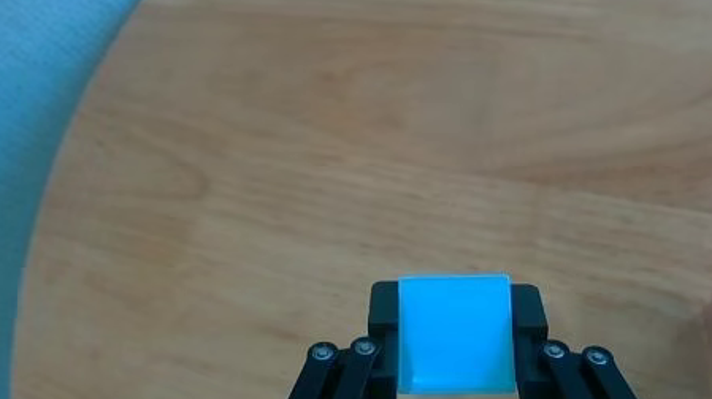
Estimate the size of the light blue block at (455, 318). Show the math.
Physical size ≈ 2.9 cm
Edge pixels: (455, 275), (457, 392)
Apparent size = √((457 - 455)² + (392 - 275)²) = 117 px
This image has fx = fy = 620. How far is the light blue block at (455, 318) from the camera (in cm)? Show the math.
Distance = focal length · physical size / apparent size = 620 · 2.9 / 117 = 15.4 cm
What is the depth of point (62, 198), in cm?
34.6
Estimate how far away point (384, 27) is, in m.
0.335
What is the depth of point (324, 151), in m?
0.313
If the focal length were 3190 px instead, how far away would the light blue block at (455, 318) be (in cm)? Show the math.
Distance = focal length · physical size / apparent size = 3190 · 2.9 / 117 = 79.1 cm
